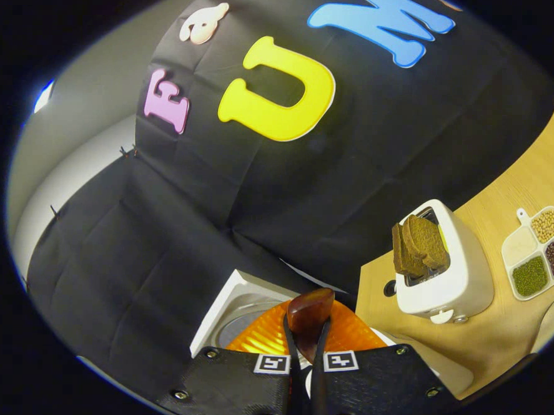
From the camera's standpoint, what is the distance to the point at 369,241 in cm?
65.3

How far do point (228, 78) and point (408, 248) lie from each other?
678mm

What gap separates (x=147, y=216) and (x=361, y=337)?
0.98 meters

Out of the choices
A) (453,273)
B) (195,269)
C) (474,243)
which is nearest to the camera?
(453,273)

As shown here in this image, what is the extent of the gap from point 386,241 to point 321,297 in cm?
64.9

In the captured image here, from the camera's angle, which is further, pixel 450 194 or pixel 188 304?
pixel 188 304

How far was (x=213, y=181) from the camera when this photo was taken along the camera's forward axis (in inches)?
27.56

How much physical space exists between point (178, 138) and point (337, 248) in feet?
2.46

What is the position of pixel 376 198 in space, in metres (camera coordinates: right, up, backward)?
(0.299, 0.032, -0.561)

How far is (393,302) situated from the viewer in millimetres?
407

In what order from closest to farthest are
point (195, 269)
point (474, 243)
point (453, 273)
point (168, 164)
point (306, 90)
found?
point (453, 273) < point (474, 243) < point (306, 90) < point (168, 164) < point (195, 269)

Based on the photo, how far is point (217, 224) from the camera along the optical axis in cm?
79.6

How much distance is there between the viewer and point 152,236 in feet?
2.77

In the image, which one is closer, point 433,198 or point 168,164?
point 433,198

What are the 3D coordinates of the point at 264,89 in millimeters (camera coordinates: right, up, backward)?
(-47, 373, -477)

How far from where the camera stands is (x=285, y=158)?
58.4 centimetres

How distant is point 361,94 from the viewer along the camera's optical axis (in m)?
0.39

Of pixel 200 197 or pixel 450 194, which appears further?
pixel 200 197

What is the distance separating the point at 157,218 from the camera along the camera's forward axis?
2.630ft

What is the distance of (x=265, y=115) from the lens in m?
0.52

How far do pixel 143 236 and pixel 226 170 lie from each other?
0.60 m

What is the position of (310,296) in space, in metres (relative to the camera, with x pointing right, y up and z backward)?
(0.017, -0.055, -0.100)

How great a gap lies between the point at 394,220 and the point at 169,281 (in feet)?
3.45
